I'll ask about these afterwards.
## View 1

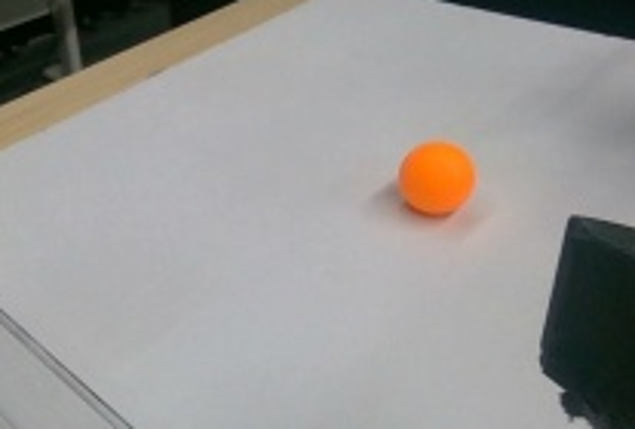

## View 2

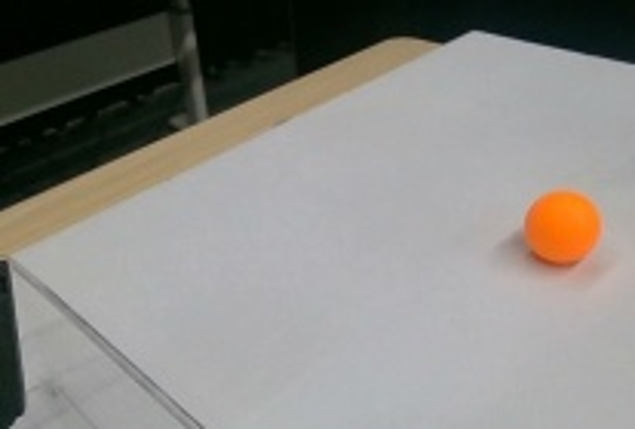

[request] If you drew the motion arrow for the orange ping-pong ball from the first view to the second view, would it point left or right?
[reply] right
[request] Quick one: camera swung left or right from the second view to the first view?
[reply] right
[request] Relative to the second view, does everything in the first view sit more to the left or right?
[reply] left
